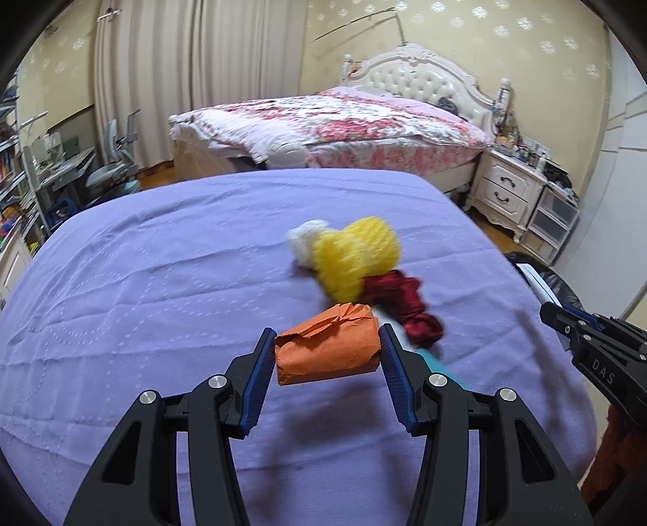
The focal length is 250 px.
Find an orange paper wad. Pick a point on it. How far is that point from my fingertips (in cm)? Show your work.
Where the fingertips would meet: pixel (326, 336), depth ≈ 13.1 cm
Orange paper wad: pixel (328, 348), depth ≈ 10.4 cm
Ahead = object depth - fingertip depth = 10.4 - 13.1 = -2.7 cm
Right of the fingertips ≈ 0.1 cm
Down from the fingertips ≈ -0.2 cm
Distance = √(ahead² + right² + down²) = √((-2.7)² + 0.1² + (-0.2)²) = 2.7 cm
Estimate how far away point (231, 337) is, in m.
0.162
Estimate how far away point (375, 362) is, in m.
0.106
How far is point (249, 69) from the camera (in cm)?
201.2
